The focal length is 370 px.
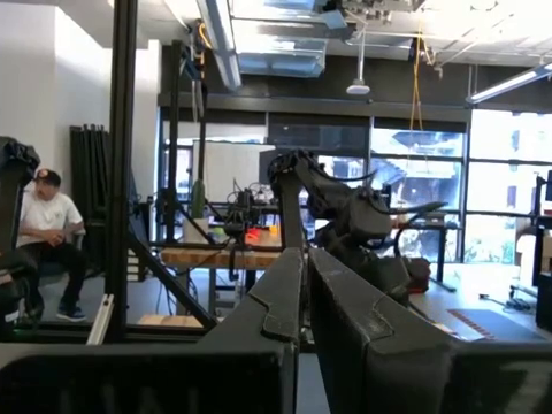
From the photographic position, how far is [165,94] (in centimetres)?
481.2

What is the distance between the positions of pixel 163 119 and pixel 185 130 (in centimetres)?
34.5

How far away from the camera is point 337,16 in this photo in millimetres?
3453

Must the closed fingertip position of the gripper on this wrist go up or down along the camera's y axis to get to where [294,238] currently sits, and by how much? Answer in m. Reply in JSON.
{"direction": "down", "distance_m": 0.048}

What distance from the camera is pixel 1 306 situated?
80.2 cm

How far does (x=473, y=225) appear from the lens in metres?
4.994

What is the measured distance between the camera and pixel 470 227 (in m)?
4.995

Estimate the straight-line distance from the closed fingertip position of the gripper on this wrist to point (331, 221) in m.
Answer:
0.480

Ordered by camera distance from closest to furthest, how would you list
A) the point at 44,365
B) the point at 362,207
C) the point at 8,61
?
the point at 44,365, the point at 362,207, the point at 8,61

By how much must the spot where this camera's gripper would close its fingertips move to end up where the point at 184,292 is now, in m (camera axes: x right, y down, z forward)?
(-0.206, 0.165, 0.694)

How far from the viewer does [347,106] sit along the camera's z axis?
5.067 m

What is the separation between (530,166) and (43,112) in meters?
5.963

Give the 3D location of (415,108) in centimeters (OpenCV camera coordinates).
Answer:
(188.0, -132.3, 502.1)

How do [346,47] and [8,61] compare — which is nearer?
[8,61]

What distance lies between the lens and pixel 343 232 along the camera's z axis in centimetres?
54.4

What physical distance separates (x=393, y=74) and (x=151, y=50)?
3.200 metres

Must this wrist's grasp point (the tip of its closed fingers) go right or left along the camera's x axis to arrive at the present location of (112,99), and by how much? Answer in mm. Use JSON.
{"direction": "left", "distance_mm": 351}

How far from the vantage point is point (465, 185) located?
197.04 inches

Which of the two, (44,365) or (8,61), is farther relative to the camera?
(8,61)

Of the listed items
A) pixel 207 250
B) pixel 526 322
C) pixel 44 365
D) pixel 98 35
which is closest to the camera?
pixel 44 365

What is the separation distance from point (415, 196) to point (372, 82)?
165.0cm

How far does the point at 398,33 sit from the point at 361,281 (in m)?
4.830

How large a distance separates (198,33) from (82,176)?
215.8cm

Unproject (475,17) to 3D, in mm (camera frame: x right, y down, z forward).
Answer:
(2076, -1967, 3850)

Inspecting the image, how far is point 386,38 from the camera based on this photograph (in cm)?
450.4

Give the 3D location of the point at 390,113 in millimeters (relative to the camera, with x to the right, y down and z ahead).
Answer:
(1544, -1264, 5042)

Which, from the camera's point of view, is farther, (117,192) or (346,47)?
(346,47)
